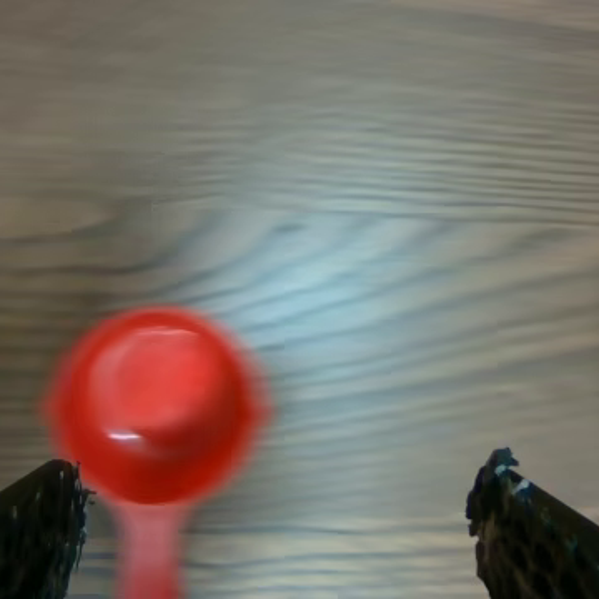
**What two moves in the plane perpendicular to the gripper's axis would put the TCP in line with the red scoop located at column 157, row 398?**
Aligning the claw with the red scoop located at column 157, row 398 in the gripper's frame takes 4.5 cm left and 4.1 cm down.

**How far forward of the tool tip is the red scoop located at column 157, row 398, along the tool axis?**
For the fingertips to be even with the red scoop located at column 157, row 398, the arm must advance 8.3 cm.

